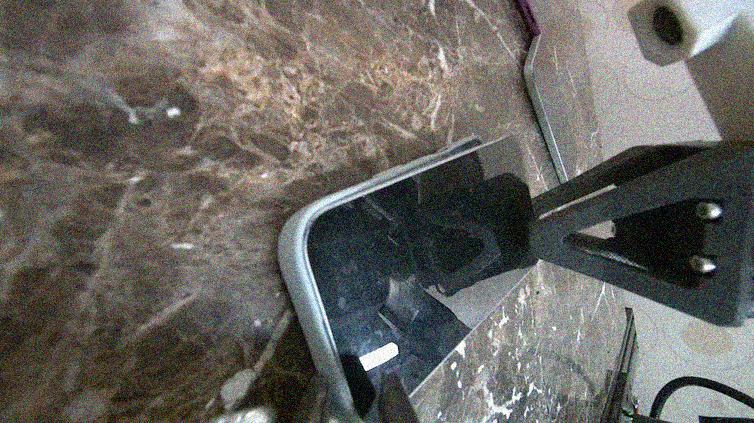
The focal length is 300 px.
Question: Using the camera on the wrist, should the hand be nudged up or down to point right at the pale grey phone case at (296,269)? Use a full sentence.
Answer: For the jaws to point directly at the pale grey phone case at (296,269), the camera frame direction is up.

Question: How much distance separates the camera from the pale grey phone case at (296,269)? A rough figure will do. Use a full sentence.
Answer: From the look of it, the pale grey phone case at (296,269) is 0.09 meters from the camera.

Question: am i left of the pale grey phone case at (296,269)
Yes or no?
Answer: No

